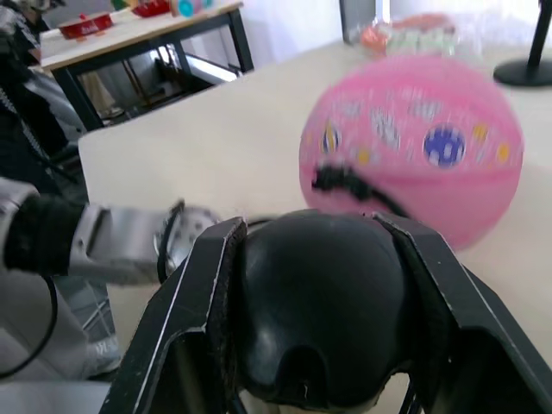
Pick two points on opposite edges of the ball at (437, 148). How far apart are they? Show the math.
True size ≈ 15.9 cm
Endpoints: (310, 113), (519, 171)
Apparent size = sqrt((519 - 310)^2 + (171 - 113)^2) = 217 px
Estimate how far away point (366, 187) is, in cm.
21.4
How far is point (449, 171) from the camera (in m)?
0.216
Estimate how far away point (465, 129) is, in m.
0.215
